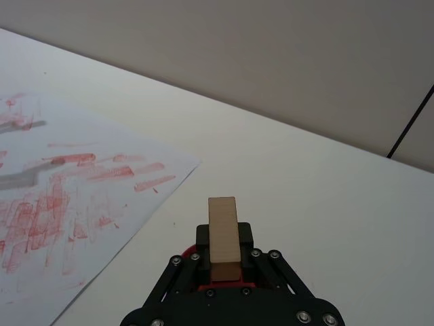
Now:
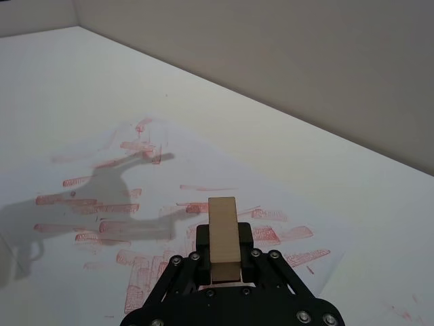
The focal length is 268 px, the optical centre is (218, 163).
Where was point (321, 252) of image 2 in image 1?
[168, 178]
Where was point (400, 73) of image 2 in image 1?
[237, 36]
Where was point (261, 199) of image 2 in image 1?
[124, 147]
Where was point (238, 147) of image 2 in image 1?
[110, 110]
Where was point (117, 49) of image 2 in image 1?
out of view
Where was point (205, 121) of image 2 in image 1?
[82, 92]
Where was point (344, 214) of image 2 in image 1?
[194, 151]
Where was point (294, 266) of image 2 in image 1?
[142, 190]
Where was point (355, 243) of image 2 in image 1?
[198, 169]
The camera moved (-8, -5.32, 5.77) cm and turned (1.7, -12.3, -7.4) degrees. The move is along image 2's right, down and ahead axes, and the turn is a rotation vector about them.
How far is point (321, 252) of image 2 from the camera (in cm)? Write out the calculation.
Same point in image 1: (168, 178)
Lens distortion: small
Corrected for the turn = (168, 178) rotated by (-1.7, 12.3, 7.4) degrees = (224, 183)
Parallax in x = 224 − 321 = -97 px
Pixels from centre = 224 − 218 = 6 px
Depth = (focal length × move right − pixels from centre × move ahead) ÷ parallax = (268 × (-8) − 6 × 5.77) ÷ (-97) = (-2144 − 34.62) ÷ (-97) = -2178.62 ÷ (-97) = 22.5 cm
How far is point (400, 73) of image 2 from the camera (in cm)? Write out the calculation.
Same point in image 1: (237, 36)
Lens distortion: small
Corrected for the turn = (237, 36) rotated by (-1.7, 12.3, 7.4) degrees = (312, 47)
Parallax in x = 312 − 400 = -88 px
Pixels from centre = 312 − 218 = 94 px
Depth = (focal length × move right − pixels from centre × move ahead) ÷ parallax = (268 × (-8) − 94 × 5.77) ÷ (-88) = (-2144 − 542.38) ÷ (-88) = -2686.38 ÷ (-88) = 30.5 cm
